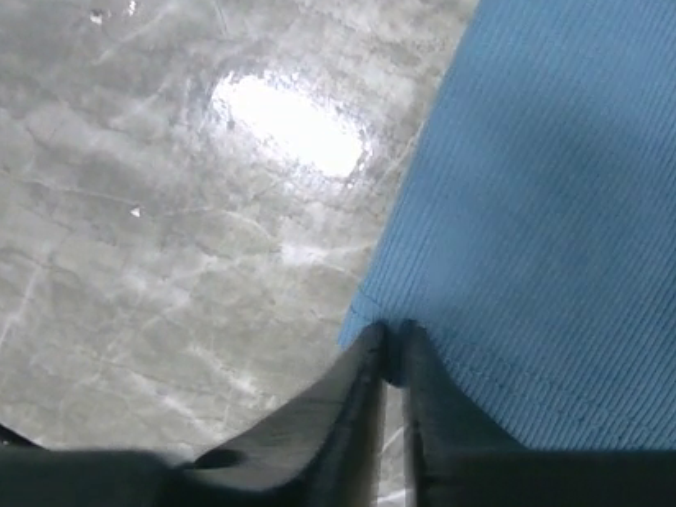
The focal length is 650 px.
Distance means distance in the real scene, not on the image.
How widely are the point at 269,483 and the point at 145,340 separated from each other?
0.119 m

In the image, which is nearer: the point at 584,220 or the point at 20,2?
the point at 584,220

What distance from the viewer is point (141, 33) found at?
0.150 m

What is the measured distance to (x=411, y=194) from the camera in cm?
14.3

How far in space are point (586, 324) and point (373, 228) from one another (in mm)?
53

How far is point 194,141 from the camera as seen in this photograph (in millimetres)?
155

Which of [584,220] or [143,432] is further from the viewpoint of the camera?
[143,432]

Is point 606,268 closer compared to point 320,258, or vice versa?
point 606,268

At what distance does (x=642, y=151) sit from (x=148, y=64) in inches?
4.33

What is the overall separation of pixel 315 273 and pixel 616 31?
0.085 meters

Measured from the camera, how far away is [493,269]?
0.461 feet

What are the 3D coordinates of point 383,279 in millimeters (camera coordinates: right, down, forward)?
(11, 6, 150)

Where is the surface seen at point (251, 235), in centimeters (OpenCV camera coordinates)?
(-2.0, -0.4, 15.9)

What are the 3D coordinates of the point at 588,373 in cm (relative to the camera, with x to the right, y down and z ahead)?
(5.5, 2.7, 13.7)

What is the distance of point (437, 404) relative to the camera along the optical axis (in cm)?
9.6

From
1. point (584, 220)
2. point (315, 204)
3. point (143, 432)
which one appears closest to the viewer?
point (584, 220)

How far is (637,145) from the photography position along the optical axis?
0.413 ft

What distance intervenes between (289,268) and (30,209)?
6.7cm

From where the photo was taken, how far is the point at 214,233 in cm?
16.2

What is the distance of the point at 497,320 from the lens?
0.467ft

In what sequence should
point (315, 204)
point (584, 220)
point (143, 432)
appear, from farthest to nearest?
point (143, 432) > point (315, 204) > point (584, 220)

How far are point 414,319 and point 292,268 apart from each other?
33mm

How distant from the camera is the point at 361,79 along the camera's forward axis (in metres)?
0.142
